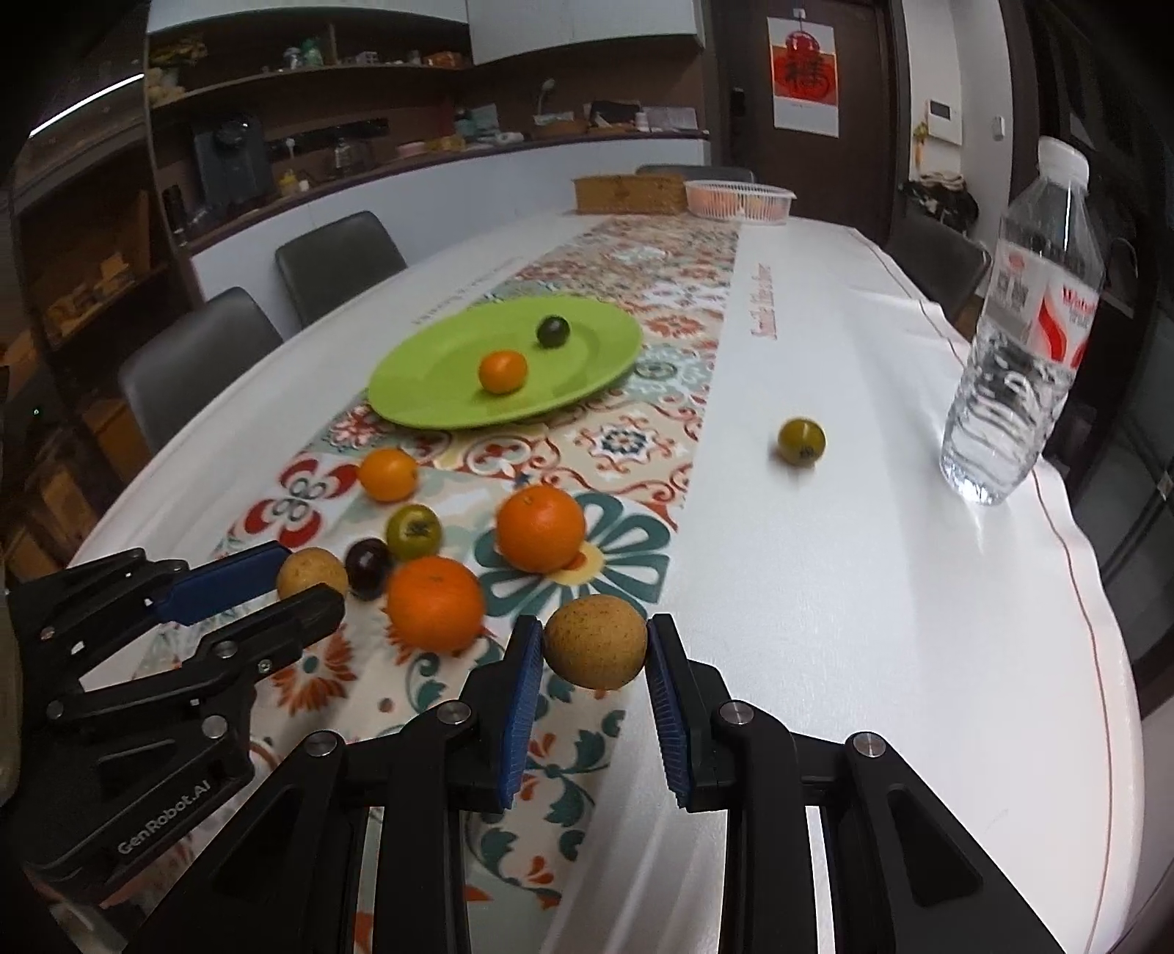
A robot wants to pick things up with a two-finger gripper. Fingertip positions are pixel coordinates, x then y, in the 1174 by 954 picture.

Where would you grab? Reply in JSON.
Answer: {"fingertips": [[346, 489], [452, 467]]}

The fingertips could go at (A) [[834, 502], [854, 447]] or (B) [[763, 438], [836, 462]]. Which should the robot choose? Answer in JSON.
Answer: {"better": "B", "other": "misses"}

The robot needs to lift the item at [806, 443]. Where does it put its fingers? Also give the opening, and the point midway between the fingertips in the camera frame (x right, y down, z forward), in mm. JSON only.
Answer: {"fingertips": [[759, 426], [836, 487]], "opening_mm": 63, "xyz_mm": [114, -28, 236]}

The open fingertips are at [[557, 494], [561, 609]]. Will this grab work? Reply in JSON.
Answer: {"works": true}

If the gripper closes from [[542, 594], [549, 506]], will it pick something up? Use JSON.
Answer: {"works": true}

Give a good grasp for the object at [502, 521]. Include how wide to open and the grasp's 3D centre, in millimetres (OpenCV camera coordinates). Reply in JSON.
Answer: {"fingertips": [[483, 570], [605, 524]], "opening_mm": 60, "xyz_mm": [-22, 19, 202]}

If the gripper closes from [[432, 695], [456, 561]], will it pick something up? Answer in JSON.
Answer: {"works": true}

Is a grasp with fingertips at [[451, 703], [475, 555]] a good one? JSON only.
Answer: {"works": true}

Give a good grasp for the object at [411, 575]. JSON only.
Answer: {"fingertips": [[387, 660], [506, 582]]}

